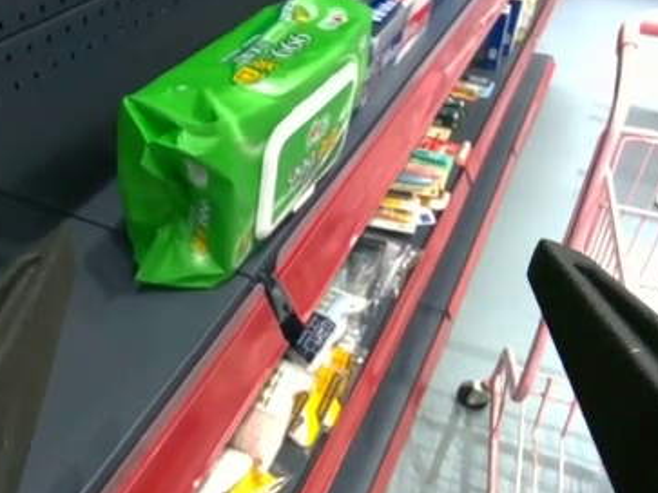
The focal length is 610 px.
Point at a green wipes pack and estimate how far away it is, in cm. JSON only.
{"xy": [232, 129], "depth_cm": 27.7}
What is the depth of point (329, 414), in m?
0.750
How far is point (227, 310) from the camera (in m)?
0.329
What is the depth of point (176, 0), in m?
0.687
